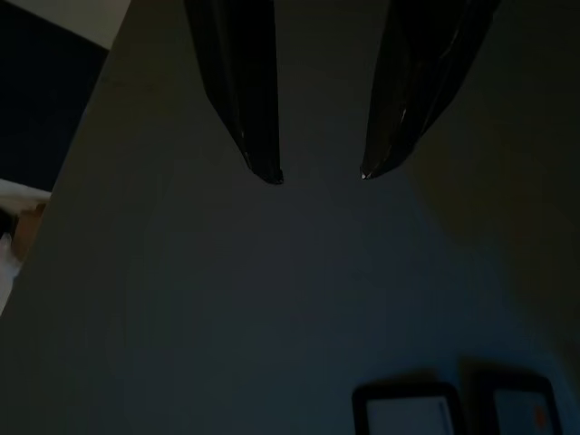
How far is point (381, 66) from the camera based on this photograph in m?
0.086

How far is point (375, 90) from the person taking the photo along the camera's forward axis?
0.094 m

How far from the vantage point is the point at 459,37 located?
2.59 inches

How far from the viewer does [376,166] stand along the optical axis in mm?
101

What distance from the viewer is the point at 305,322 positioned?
231mm

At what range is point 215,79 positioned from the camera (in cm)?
7.3

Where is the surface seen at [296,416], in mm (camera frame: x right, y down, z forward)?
(4, 111, 206)

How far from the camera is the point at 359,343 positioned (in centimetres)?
23.0

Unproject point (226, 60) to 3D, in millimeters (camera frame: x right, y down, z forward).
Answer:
(-12, -31, 68)

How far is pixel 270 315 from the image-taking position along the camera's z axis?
229 millimetres

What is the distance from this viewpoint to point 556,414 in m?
0.230
